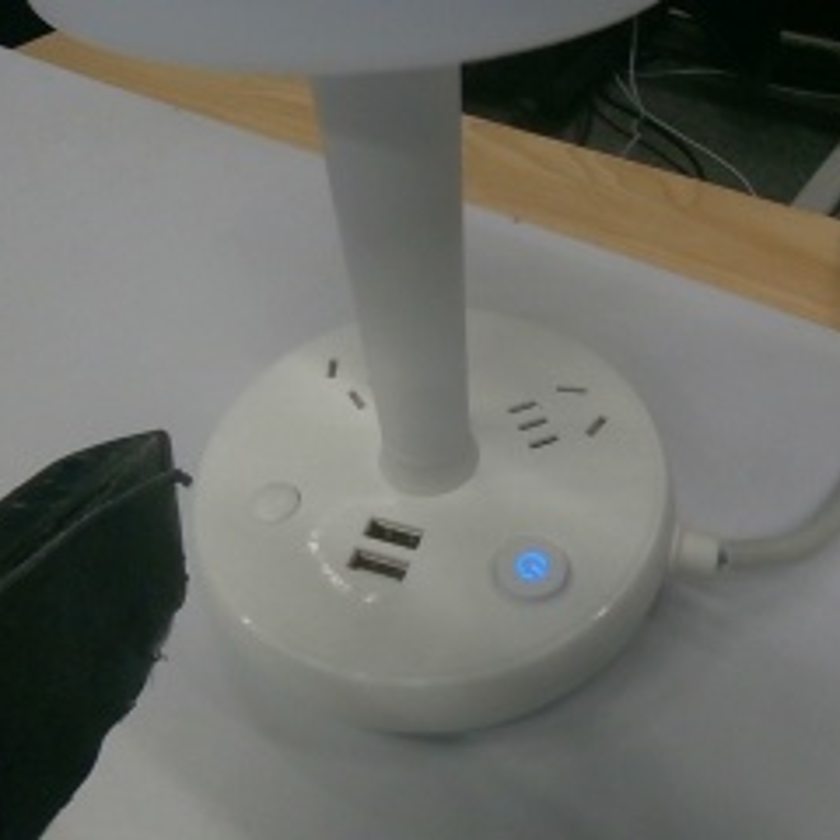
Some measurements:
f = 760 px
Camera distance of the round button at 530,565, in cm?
Around 16.4 cm

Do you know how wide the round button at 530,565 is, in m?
Around 0.016 m

